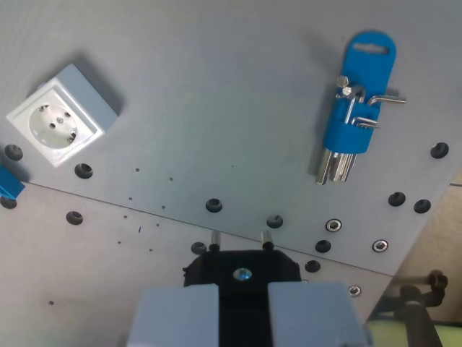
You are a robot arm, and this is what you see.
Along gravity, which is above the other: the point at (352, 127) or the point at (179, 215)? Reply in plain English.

Of the point at (352, 127) and the point at (179, 215), the point at (352, 127) is higher.

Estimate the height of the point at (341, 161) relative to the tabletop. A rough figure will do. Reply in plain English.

Measured up from the tabletop, the point at (341, 161) is at 2 centimetres.

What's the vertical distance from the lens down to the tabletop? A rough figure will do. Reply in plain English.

The lens's height over the tabletop is 41 centimetres.

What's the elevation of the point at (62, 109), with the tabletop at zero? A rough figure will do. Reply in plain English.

Measured up from the tabletop, the point at (62, 109) is at 3 centimetres.

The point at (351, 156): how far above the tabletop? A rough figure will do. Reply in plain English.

Relative to the tabletop, the height of the point at (351, 156) is 2 centimetres.

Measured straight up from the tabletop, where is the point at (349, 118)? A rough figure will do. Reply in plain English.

Measured up from the tabletop, the point at (349, 118) is at 2 centimetres.

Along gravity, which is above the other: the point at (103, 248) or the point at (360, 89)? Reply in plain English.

The one that's higher is the point at (360, 89).

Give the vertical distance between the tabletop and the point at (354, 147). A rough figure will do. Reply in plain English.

Measured up from the tabletop, the point at (354, 147) is at 2 centimetres.

